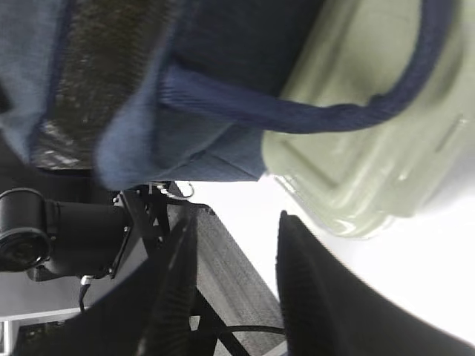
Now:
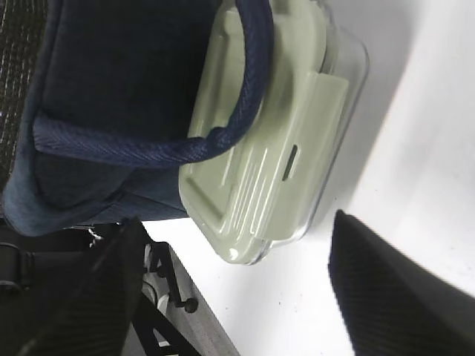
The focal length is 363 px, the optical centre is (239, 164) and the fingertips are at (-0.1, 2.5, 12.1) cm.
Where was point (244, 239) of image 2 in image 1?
[367, 213]
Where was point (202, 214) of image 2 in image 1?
[304, 181]
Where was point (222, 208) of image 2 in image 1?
[336, 177]
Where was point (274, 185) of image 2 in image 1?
[424, 155]
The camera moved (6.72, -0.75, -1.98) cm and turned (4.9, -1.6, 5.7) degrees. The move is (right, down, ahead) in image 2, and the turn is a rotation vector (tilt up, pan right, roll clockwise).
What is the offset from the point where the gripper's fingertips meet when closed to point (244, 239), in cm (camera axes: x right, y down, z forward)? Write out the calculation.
In image 1: (367, 213)
Lens distortion: small
With the camera's turn undone = (367, 213) rotated by (-4.9, 1.6, -5.7) degrees = (386, 232)
Disparity in x = 386 - 244 = 142 px
Pixels from centre = 386 - 239 = 147 px
Depth = (focal length * move right - pixels from centre * move ahead) / disparity = (363 * 6.72 - 147 * (-1.98)) / 142 = (2439.36 - (-291.06)) / 142 = 2730.42 / 142 = 19.2 cm
Right of the camera = (x - centre x) * depth / focal length = (244 - 239) * 19.2 / 363 = 0.3 cm
Down from the camera = (y - centre y) * depth / focal length = (239 - 164) * 19.2 / 363 = 4.0 cm
Offset = (right, down, depth) - fingertips = (0.3, 4.0, 19.2) - (-0.1, 2.5, 12.1) = (0.4, 1.5, 7.1) cm
Between the fingers? no
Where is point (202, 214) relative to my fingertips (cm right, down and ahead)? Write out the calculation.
In image 1: (304, 181)
Lens distortion: small
With the camera's turn undone = (304, 181) rotated by (-4.9, 1.6, -5.7) degrees = (318, 205)
Disparity in x = 318 - 202 = 116 px
Pixels from centre = 318 - 239 = 79 px
Depth = (focal length * move right - pixels from centre * move ahead) / disparity = (363 * 6.72 - 79 * (-1.98)) / 116 = (2439.36 - (-156.42)) / 116 = 2595.78 / 116 = 22.4 cm
Right of the camera = (x - centre x) * depth / focal length = (202 - 239) * 22.4 / 363 = -2.3 cm
Down from the camera = (y - centre y) * depth / focal length = (214 - 164) * 22.4 / 363 = 3.1 cm
Offset = (right, down, depth) - fingertips = (-2.3, 3.1, 22.4) - (-0.1, 2.5, 12.1) = (-2.2, 0.6, 10.3) cm
Between the fingers? no
